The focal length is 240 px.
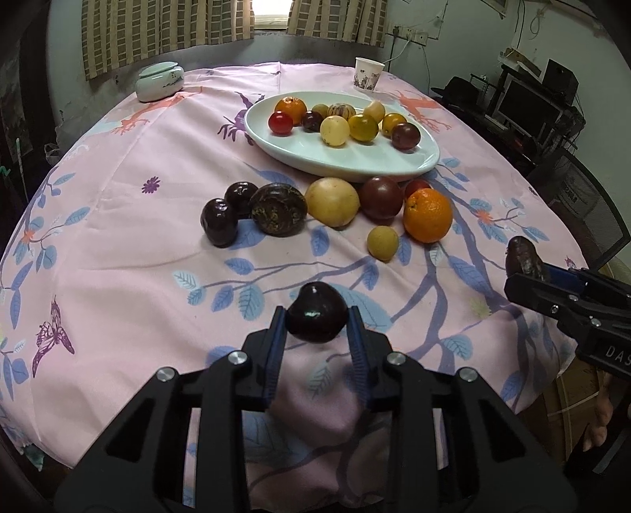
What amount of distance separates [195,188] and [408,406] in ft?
0.806

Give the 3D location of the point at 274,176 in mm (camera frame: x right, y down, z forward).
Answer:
(-41, -80, 232)

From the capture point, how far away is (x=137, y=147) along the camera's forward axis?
26.2cm

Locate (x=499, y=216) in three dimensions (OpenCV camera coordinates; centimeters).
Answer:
(23.8, -5.0, 24.6)

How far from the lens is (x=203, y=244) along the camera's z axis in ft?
0.583

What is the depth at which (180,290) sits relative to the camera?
153 mm

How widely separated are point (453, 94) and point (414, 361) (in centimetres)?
145.2

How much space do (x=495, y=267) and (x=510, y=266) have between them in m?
0.096

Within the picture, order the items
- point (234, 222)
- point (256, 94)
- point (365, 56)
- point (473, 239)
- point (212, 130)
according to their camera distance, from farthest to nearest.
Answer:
point (365, 56) > point (256, 94) > point (212, 130) > point (473, 239) > point (234, 222)

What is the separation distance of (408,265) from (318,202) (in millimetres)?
89

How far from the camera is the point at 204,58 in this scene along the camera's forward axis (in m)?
0.794

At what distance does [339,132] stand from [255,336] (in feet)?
0.814

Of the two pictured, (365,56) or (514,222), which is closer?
(514,222)

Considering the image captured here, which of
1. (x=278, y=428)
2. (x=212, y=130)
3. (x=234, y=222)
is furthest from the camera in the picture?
(x=212, y=130)

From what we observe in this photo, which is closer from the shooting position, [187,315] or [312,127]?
[187,315]

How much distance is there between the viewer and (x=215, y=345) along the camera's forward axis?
0.422ft

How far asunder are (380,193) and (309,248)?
75mm

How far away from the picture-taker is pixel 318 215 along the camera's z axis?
19.2 cm

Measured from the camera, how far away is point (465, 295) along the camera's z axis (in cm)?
17.4

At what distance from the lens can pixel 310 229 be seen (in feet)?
0.636

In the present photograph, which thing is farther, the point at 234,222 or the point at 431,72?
the point at 431,72

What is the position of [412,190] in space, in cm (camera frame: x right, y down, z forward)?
(9.3, -6.3, 21.5)

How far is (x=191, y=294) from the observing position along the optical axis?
0.153 meters
